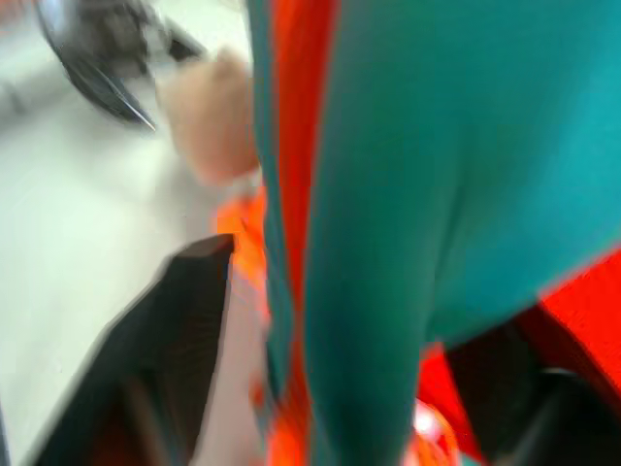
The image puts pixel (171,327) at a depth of 64 mm.
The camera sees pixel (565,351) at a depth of 62 mm.
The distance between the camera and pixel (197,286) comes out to 72 mm.
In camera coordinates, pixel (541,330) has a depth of 64 mm.
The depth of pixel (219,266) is 82 mm.
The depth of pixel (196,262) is 78 mm.
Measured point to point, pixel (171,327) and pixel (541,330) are 62 mm apart.
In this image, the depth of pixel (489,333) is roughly 67 mm.
